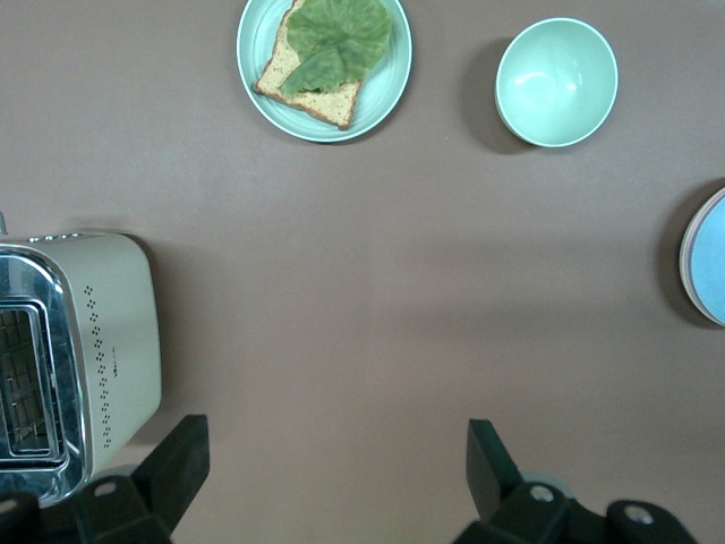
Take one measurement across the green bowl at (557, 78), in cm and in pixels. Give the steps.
Real span: about 13.0 cm
Opposite edges: (496, 82), (617, 82)
Apparent span = 617 - 496 = 121 px
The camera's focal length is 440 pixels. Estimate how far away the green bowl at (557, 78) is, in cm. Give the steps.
Distance from the camera = focal length * real span / apparent span = 440 * 13.0 / 121 = 47.3 cm
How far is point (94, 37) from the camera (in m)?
0.51
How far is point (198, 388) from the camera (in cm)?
57.9
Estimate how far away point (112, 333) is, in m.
0.45
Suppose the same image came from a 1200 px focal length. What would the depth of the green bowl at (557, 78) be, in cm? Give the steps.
Distance from the camera = focal length * real span / apparent span = 1200 * 13.0 / 121 = 128.9 cm
